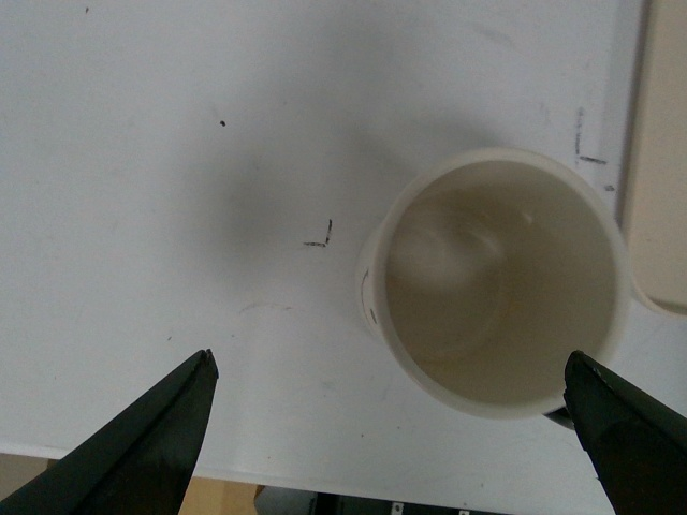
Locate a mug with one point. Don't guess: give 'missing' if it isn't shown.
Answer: (494, 279)
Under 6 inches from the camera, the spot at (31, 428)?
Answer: nope
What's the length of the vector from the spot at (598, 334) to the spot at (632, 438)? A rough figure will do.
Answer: 3 inches
